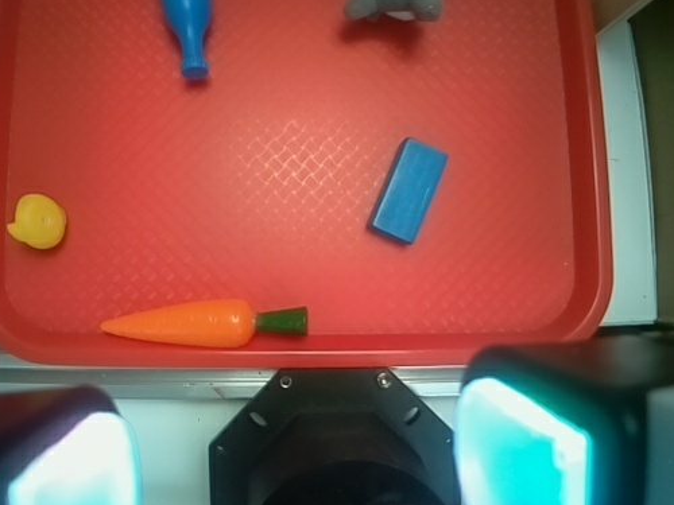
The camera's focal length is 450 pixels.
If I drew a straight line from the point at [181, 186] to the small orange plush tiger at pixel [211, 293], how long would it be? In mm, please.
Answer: Not found
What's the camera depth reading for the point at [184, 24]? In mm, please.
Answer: 255
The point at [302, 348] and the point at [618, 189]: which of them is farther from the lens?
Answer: point at [618, 189]
